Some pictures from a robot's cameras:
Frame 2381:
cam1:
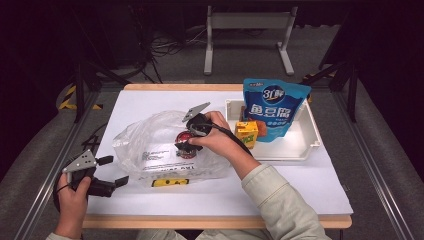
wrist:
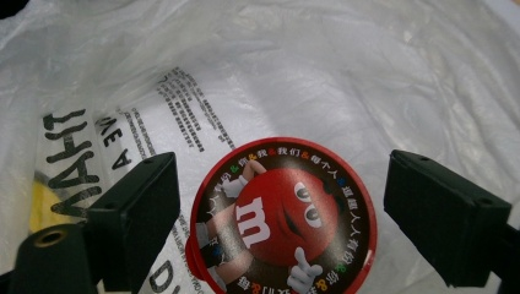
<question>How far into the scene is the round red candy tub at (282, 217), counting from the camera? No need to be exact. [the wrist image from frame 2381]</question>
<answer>Its depth is about 89 millimetres.</answer>
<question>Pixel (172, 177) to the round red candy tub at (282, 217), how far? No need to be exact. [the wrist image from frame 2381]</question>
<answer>I'd say 39 millimetres.</answer>
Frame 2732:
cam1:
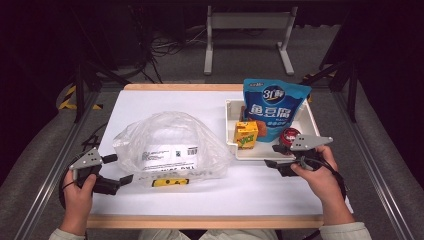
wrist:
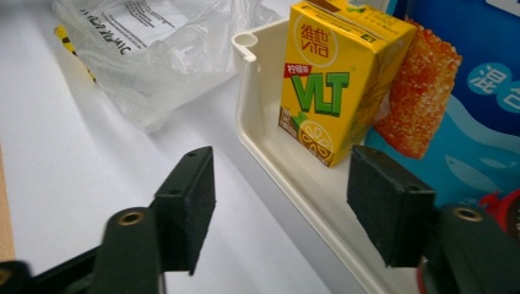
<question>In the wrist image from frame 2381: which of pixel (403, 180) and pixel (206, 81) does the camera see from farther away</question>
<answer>Pixel (206, 81).</answer>
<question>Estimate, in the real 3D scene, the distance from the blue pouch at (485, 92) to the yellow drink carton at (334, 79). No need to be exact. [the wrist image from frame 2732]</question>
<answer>Just about 76 millimetres.</answer>
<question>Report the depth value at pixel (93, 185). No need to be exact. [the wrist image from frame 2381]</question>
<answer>Its depth is about 153 millimetres.</answer>
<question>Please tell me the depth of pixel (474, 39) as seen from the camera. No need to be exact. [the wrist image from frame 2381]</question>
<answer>About 233 millimetres from the camera.</answer>
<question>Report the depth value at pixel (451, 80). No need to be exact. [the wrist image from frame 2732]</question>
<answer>Pixel (451, 80) sits about 143 millimetres away.</answer>
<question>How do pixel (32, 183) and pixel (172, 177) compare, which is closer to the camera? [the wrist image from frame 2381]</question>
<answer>Closer: pixel (172, 177)</answer>
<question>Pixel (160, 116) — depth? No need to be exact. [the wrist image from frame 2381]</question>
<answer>Pixel (160, 116) sits about 207 millimetres away.</answer>
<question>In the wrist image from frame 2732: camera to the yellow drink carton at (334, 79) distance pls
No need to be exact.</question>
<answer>Somewhere near 167 millimetres.</answer>
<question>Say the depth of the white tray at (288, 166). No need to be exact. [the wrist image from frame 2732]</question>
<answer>219 millimetres, roughly.</answer>
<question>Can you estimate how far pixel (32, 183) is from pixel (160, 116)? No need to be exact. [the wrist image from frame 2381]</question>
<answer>They're about 91 millimetres apart.</answer>
